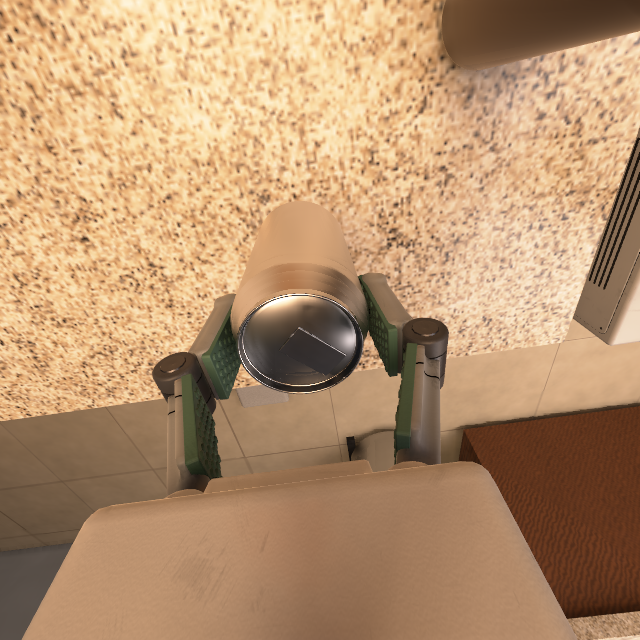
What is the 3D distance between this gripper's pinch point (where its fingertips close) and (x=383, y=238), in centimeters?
17.4

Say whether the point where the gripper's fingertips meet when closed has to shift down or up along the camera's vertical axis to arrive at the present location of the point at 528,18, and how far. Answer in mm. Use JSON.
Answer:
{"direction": "up", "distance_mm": 133}

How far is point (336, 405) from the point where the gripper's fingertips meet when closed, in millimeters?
1701

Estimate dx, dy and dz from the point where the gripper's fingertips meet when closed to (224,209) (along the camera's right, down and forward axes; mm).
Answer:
(-75, -94, 120)

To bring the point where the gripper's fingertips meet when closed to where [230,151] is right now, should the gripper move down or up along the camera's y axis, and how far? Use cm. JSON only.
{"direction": "up", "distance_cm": 13.2}

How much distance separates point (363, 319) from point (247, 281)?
4.9 centimetres

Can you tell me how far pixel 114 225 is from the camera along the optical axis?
0.28 m

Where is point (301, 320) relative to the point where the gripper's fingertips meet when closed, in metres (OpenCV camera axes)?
(0.001, 0.003, -0.038)

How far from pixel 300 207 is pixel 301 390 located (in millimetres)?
112

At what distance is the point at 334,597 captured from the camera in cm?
4.4

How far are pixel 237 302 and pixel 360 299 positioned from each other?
0.161 ft

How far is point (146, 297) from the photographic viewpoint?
0.32 m

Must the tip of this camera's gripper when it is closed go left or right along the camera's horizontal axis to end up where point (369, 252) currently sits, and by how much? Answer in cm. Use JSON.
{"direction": "right", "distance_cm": 5.6}

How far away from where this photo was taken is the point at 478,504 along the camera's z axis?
51 mm

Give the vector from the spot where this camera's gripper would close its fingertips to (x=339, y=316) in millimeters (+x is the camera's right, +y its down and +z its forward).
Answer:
(16, 2, -38)

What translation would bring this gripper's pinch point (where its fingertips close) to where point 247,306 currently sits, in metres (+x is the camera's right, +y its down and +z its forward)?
(-0.019, -0.002, -0.038)

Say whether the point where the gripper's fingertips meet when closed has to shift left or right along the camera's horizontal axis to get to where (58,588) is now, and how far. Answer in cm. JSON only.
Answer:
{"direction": "left", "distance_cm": 3.3}

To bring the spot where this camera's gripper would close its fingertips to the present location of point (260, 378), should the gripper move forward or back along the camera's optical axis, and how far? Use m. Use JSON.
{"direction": "back", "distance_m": 0.025}

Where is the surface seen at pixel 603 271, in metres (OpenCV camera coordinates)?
(0.352, -0.060, 0.395)

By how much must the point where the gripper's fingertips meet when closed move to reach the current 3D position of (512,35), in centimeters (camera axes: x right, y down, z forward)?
(10.5, -14.0, 0.2)
